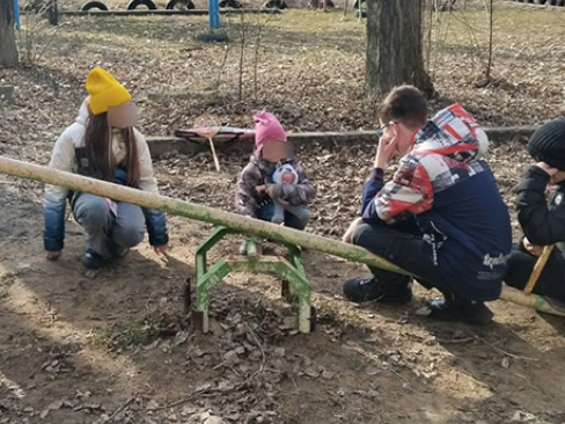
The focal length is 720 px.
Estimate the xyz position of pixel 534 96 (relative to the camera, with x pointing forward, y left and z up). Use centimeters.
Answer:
(886, -302, 140)

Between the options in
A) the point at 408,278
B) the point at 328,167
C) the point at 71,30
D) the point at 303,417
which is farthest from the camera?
the point at 71,30

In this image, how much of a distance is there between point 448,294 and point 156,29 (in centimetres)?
1515

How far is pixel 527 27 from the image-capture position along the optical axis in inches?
676

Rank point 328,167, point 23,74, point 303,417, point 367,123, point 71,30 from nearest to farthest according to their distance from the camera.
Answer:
point 303,417, point 328,167, point 367,123, point 23,74, point 71,30

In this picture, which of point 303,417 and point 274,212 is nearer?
point 303,417

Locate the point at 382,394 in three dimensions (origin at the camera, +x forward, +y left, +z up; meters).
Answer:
(3.17, -0.42, -0.77)

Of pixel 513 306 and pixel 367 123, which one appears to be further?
pixel 367 123

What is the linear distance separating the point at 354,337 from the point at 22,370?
1570mm

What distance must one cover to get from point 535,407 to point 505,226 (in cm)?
81

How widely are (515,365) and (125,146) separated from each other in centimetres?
231

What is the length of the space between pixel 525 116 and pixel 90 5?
681 inches

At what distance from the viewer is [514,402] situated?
3.17m

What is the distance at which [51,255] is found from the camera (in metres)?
4.29

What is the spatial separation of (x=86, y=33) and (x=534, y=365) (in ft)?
50.0

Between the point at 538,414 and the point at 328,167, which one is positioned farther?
the point at 328,167

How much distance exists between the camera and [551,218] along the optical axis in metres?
3.42

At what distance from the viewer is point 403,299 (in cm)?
396

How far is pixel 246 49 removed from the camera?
13.3 metres

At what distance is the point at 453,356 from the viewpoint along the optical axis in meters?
3.50

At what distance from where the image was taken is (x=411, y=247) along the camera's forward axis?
3521 mm

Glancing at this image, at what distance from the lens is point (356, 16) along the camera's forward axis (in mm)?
20700

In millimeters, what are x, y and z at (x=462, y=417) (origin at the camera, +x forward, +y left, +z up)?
(3052, -724, -828)
